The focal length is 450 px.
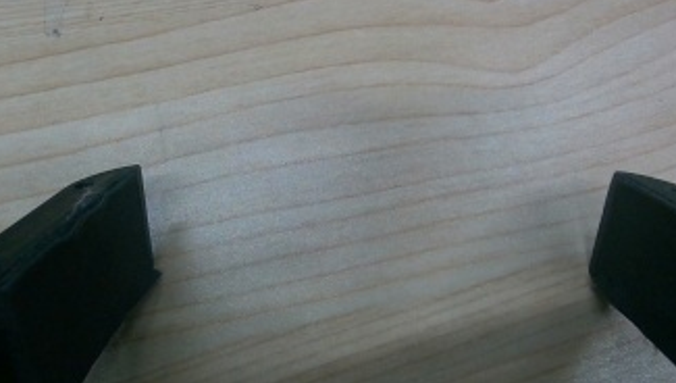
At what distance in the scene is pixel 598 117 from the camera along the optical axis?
0.365 feet

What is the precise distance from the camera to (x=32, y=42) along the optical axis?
0.11 m

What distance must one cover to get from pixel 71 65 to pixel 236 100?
0.04m

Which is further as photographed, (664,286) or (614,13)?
(614,13)

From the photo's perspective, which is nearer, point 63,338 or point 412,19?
point 63,338

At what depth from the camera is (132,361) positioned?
0.287 feet

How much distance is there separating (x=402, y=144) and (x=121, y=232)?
63 millimetres

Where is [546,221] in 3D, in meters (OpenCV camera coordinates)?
(0.046, 0.007, 0.101)

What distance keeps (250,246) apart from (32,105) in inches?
2.62

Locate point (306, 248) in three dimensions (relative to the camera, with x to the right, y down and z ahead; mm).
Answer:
(-7, 12, 97)

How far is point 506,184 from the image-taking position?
0.10m

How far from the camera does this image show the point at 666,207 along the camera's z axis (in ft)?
0.22

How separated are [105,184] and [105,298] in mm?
19

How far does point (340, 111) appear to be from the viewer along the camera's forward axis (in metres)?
0.11

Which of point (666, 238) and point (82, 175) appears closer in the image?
point (666, 238)

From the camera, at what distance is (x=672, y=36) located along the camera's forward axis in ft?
0.40

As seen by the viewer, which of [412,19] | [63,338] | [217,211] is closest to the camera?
[63,338]

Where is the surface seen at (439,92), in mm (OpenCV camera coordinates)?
(25, -25, 112)

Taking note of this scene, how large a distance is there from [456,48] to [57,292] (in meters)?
0.10

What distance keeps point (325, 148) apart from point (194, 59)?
0.04m

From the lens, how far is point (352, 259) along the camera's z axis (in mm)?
96

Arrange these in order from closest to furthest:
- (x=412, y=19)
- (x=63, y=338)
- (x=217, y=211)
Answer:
(x=63, y=338), (x=217, y=211), (x=412, y=19)

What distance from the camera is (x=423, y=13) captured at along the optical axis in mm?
122
